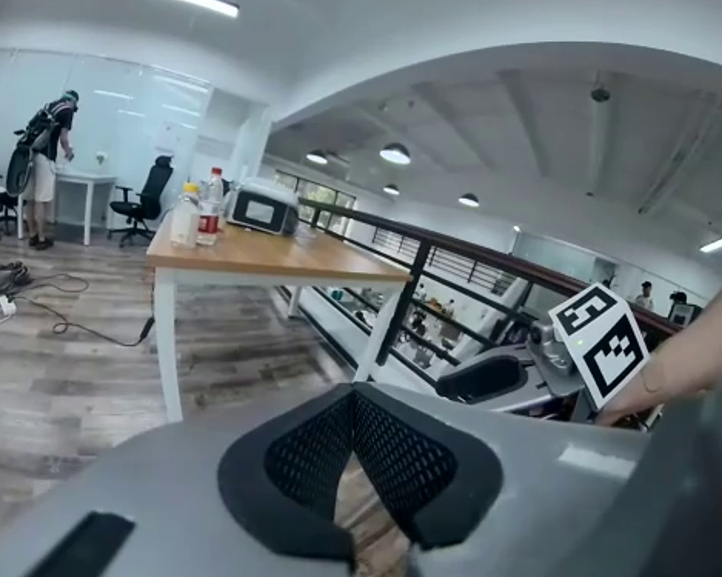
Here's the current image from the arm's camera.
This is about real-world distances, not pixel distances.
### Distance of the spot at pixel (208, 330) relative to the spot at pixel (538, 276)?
~74.6 inches

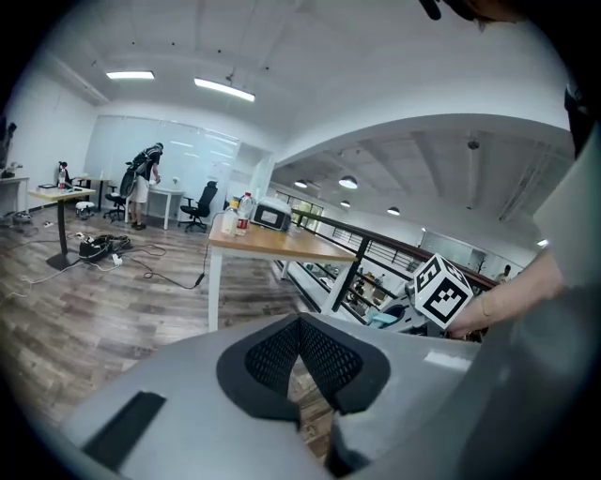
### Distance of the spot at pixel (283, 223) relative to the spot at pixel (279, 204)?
~6.2 inches

